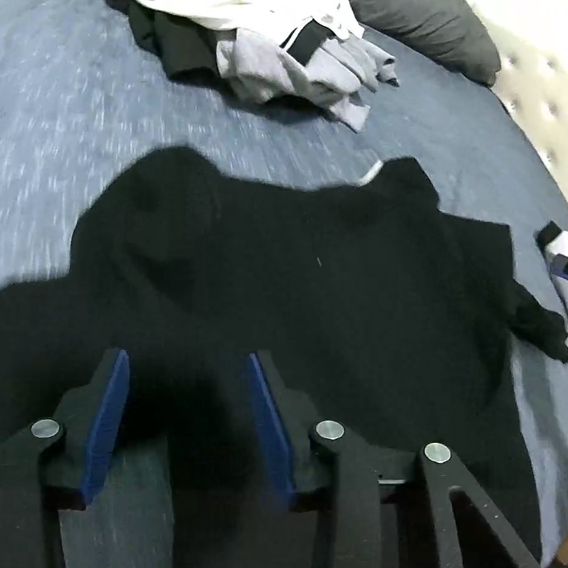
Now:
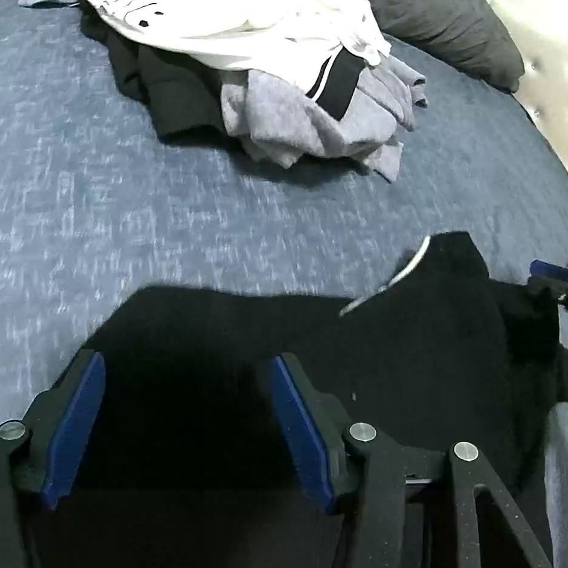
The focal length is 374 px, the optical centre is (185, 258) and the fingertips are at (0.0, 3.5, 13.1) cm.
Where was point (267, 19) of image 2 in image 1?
out of view
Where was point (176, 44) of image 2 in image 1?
[183, 11]
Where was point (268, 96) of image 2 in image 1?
[250, 44]
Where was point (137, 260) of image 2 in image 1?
[149, 147]
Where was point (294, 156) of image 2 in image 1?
[270, 92]
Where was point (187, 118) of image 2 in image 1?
[189, 62]
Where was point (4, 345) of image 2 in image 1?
[45, 194]
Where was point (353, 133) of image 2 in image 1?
[315, 75]
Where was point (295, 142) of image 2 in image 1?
[270, 79]
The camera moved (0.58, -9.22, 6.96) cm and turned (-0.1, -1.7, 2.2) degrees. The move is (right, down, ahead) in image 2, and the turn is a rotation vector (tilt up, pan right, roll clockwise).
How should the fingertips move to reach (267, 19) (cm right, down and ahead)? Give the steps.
Match in image 1: out of view, so can't triangulate
Estimated depth ≈ 24.7 cm
Right of the camera ≈ 6.5 cm
Down from the camera ≈ -18.9 cm
From the fingertips = (right, down, depth) - fingertips = (6.5, -18.9, 24.7) - (0.0, 3.5, 13.1) = (6.5, -22.4, 11.6) cm
Between the fingers? no
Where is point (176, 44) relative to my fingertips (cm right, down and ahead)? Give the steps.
Match in image 1: (183, 11)
Lens distortion: too large to triangulate
Estimated depth ≈ 26.1 cm
Right of the camera ≈ -0.8 cm
Down from the camera ≈ -17.0 cm
From the fingertips = (right, down, depth) - fingertips = (-0.8, -17.0, 26.1) - (0.0, 3.5, 13.1) = (-0.8, -20.5, 13.0) cm
Between the fingers? no
